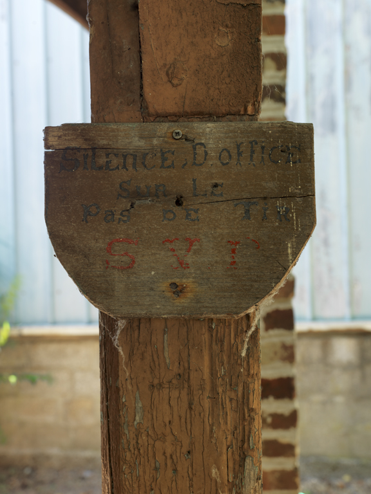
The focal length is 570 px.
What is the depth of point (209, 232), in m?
0.598
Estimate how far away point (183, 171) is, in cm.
60.1
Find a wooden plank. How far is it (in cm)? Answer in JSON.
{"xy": [180, 215], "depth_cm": 59.9}
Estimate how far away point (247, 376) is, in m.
0.637
